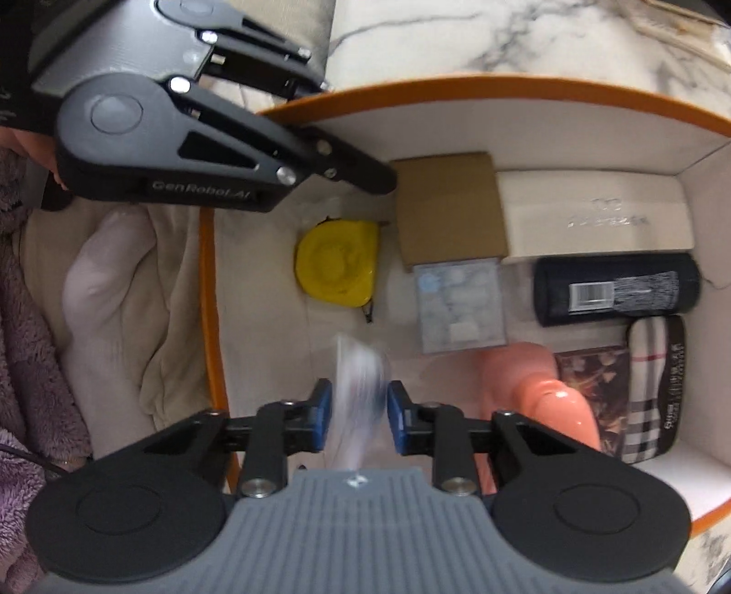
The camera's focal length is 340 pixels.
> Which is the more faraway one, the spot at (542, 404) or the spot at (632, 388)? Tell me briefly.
The spot at (632, 388) is further away.
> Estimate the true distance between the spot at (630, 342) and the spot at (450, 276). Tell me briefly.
~5.5 in
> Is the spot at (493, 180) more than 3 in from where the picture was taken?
Yes
